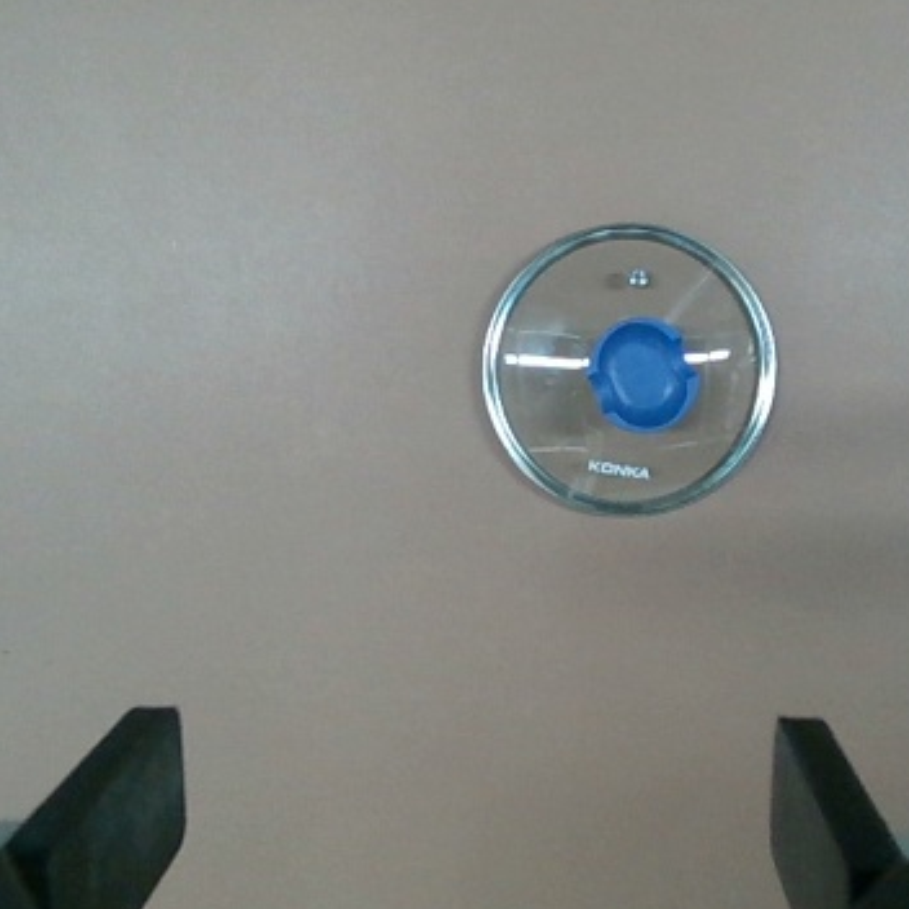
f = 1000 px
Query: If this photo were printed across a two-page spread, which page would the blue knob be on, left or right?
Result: Right
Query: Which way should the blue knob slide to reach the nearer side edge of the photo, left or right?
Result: Right
